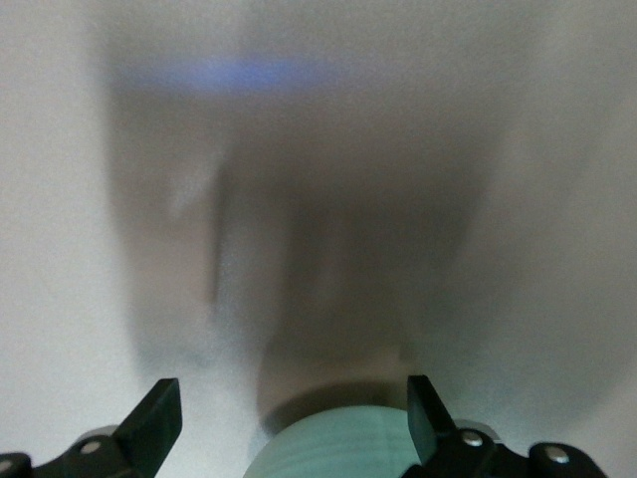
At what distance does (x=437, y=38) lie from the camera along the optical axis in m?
0.103

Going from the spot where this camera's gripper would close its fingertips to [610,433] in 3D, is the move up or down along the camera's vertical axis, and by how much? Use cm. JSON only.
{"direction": "down", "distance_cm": 4.7}

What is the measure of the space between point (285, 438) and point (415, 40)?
0.162 metres

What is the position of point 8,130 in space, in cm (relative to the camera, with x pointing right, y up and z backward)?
(-9.0, 3.2, -11.0)

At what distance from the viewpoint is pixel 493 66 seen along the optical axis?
0.352 feet

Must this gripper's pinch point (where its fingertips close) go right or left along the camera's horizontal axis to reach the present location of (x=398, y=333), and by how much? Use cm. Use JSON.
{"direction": "right", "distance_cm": 4.4}

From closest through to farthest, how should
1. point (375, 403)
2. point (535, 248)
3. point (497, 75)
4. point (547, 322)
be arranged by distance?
1. point (497, 75)
2. point (535, 248)
3. point (547, 322)
4. point (375, 403)

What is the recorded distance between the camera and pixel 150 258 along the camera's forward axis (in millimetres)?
138

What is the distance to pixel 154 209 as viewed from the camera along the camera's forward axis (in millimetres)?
127

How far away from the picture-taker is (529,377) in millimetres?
183

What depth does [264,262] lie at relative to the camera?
0.141 meters

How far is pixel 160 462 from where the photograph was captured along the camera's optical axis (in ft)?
0.423

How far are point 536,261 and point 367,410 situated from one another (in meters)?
0.097

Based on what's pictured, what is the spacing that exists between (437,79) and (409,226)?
0.049m

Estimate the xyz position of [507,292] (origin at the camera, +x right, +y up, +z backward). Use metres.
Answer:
(0.075, -0.021, -0.154)

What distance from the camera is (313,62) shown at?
0.344 ft

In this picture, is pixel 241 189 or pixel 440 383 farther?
pixel 440 383

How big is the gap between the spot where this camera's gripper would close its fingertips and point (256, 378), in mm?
23

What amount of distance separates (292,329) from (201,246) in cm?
5.2

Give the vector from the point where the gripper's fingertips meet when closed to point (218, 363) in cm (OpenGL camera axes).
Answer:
(-3.5, 0.5, -0.7)

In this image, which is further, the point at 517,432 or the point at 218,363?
the point at 517,432

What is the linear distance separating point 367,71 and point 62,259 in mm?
122

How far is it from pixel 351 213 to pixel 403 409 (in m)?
0.116

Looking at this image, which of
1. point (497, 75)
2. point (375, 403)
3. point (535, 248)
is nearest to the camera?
point (497, 75)

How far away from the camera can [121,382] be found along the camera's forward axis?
175 millimetres

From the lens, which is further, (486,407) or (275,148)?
(486,407)

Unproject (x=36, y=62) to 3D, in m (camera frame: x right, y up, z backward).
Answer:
(-0.075, 0.047, -0.101)
